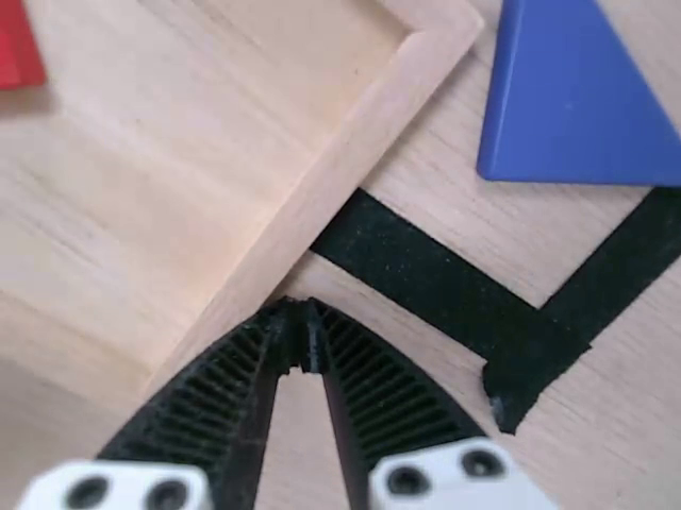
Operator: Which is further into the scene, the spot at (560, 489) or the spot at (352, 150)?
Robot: The spot at (560, 489)
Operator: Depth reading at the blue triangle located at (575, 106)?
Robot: 9.5 centimeters
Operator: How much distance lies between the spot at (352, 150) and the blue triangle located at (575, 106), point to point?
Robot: 4.5 centimeters
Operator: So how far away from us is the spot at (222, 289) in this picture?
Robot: 11.8 centimeters
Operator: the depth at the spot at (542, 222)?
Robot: 11.4 centimeters
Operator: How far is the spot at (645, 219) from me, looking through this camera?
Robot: 11.4 centimeters
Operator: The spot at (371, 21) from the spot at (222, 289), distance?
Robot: 6.9 centimeters
